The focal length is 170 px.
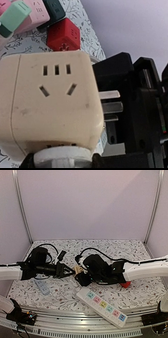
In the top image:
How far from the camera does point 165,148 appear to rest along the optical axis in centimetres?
12.5

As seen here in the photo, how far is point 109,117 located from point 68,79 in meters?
0.082

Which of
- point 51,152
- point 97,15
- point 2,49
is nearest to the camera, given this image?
point 51,152

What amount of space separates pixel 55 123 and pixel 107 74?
7.1 cm

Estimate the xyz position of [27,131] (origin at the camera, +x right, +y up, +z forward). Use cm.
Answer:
(-2.6, -2.2, 7.6)

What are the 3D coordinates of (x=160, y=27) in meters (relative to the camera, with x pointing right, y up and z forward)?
(0.319, 0.226, 0.649)

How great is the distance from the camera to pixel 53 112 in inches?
3.12

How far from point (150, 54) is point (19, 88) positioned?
72.1 centimetres

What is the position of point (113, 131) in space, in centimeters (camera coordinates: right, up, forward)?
(2.7, -4.3, 15.6)

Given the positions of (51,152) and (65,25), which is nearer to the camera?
(51,152)

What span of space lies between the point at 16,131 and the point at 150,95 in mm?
105

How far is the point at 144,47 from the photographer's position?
0.711 m

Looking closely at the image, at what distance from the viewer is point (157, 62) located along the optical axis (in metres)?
0.721

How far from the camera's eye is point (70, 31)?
380 millimetres

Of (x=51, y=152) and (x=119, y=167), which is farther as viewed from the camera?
(x=119, y=167)

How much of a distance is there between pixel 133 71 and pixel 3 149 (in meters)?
0.113

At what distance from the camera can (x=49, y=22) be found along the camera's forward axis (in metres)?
0.354

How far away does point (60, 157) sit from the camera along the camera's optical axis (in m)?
0.077

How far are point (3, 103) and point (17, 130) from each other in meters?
0.016

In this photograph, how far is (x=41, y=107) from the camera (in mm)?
80

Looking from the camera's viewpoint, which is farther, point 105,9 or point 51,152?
point 105,9

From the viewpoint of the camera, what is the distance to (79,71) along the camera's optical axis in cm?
9.6

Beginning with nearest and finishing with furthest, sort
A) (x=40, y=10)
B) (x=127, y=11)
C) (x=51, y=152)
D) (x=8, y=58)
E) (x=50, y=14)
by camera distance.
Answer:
(x=51, y=152), (x=8, y=58), (x=40, y=10), (x=50, y=14), (x=127, y=11)
